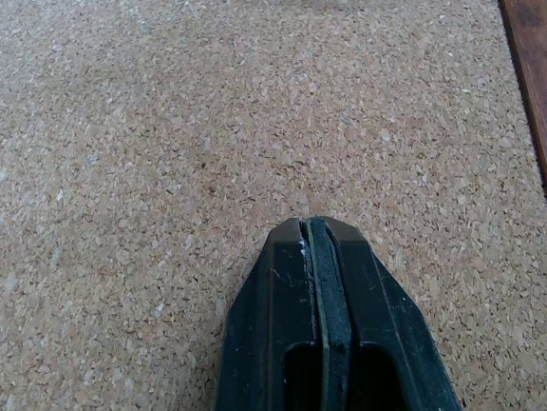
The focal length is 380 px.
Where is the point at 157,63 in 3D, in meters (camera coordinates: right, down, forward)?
(-0.045, -0.055, 0.143)

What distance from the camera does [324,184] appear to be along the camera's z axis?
0.375 ft

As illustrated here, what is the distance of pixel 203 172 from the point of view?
0.120 m

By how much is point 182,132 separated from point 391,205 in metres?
0.072

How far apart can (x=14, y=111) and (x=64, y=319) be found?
8.6 centimetres

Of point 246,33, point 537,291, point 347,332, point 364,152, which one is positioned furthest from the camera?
point 246,33

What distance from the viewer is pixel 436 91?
0.126 meters

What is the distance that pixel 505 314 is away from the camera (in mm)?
94

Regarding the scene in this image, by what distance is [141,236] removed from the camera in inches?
4.40

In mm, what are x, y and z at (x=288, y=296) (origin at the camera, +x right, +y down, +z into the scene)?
(3, 16, 65)

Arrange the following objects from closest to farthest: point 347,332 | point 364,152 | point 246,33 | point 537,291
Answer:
point 347,332 → point 537,291 → point 364,152 → point 246,33

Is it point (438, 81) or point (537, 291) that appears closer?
point (537, 291)

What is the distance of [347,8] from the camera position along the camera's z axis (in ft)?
0.484

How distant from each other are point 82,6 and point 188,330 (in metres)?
0.152

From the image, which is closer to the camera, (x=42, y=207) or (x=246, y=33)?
(x=42, y=207)

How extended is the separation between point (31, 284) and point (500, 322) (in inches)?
5.09

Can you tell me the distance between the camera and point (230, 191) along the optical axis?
0.116m

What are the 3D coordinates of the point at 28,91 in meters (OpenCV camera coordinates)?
(-0.095, -0.044, 0.143)

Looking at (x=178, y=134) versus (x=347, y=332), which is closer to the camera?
(x=347, y=332)

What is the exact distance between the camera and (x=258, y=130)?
12.5 cm

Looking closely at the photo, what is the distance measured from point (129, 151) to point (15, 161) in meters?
0.042

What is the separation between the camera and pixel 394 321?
0.061 metres

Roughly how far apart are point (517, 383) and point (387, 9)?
133mm
